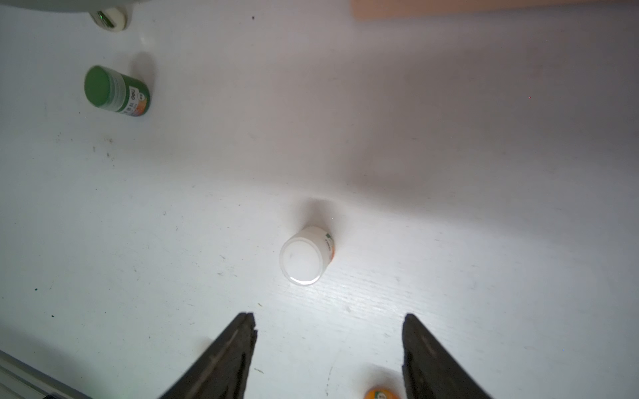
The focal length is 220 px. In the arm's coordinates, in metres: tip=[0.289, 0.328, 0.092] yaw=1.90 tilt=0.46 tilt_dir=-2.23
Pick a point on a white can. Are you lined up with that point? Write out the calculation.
White can: at (307, 252)
Where the gripper would land: (351, 256)
Gap right in the picture ≈ -0.026 m
Gap up in the picture ≈ 0.011 m
Picture right, in the arm's axes = (cos(yaw), sin(yaw)) = (cos(1.90), sin(1.90)) = (-0.323, 0.946)
Picture up, in the arm's axes = (-sin(yaw), cos(yaw)) = (-0.946, -0.323)
Move = gap right * picture right + gap up * picture up = -0.026 * (-0.323, 0.946) + 0.011 * (-0.946, -0.323) = (-0.002, -0.028) m
Target = tip + move = (0.289, 0.328) + (-0.002, -0.028) = (0.287, 0.300) m
Length of the move = sqrt((-0.002)^2 + (-0.028)^2) = 0.028 m
Lined up (within 0.02 m)? 0.028 >= 0.02, so no
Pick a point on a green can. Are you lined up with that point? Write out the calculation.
Green can: at (116, 92)
Where the gripper would land: (351, 256)
Gap right in the picture ≈ -0.202 m
Gap up in the picture ≈ 0.126 m
Picture right, in the arm's axes = (cos(yaw), sin(yaw)) = (cos(1.90), sin(1.90)) = (-0.323, 0.946)
Picture up, in the arm's axes = (-sin(yaw), cos(yaw)) = (-0.946, -0.323)
Move = gap right * picture right + gap up * picture up = -0.202 * (-0.323, 0.946) + 0.126 * (-0.946, -0.323) = (-0.054, -0.232) m
Target = tip + move = (0.289, 0.328) + (-0.054, -0.232) = (0.235, 0.096) m
Length of the move = sqrt((-0.054)^2 + (-0.232)^2) = 0.238 m
Lined up (within 0.02 m)? 0.238 >= 0.02, so no
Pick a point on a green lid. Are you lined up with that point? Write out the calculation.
Green lid: at (96, 79)
Where the gripper would land: (351, 256)
Gap right in the picture ≈ -0.215 m
Gap up in the picture ≈ 0.135 m
Picture right, in the arm's axes = (cos(yaw), sin(yaw)) = (cos(1.90), sin(1.90)) = (-0.323, 0.946)
Picture up, in the arm's axes = (-sin(yaw), cos(yaw)) = (-0.946, -0.323)
Move = gap right * picture right + gap up * picture up = -0.215 * (-0.323, 0.946) + 0.135 * (-0.946, -0.323) = (-0.058, -0.247) m
Target = tip + move = (0.289, 0.328) + (-0.058, -0.247) = (0.231, 0.081) m
Length of the move = sqrt((-0.058)^2 + (-0.247)^2) = 0.254 m
Lined up (within 0.02 m)? 0.254 >= 0.02, so no
